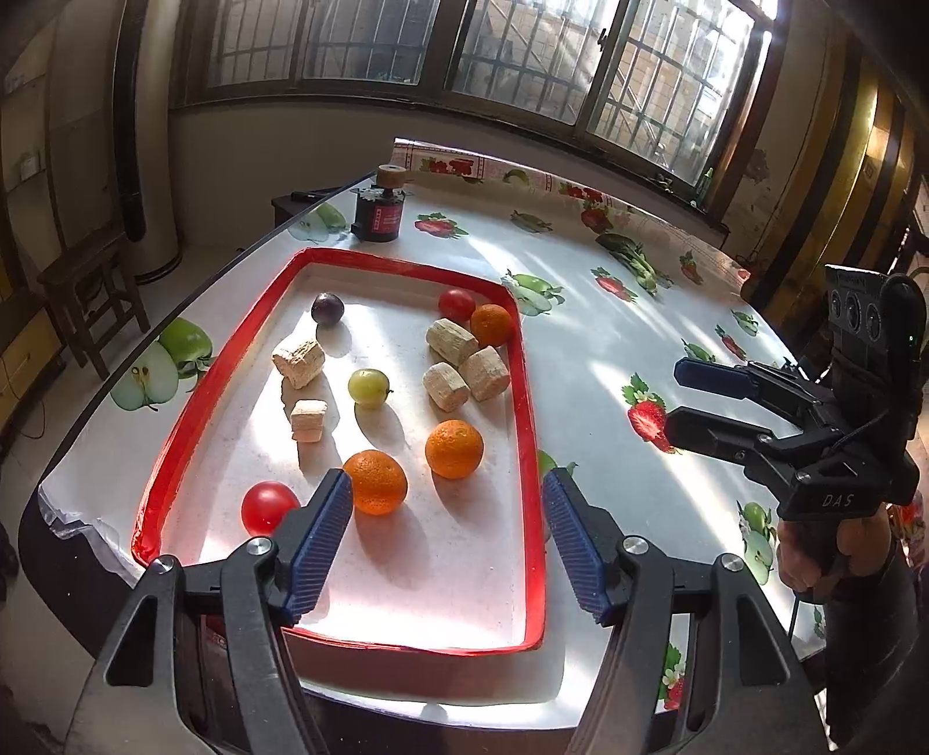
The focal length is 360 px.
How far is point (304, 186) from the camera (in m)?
1.362
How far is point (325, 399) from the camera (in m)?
0.231
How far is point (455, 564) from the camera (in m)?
0.177
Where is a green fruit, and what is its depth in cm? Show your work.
Location: (369, 386)
Edges: (348, 388), (389, 388)
Span in pixels = 389 - 348 = 41 px
Actual span ~ 2.7 cm
Depth = focal length * actual span / span in pixels = 360 * 2.7 / 41 = 23.7 cm
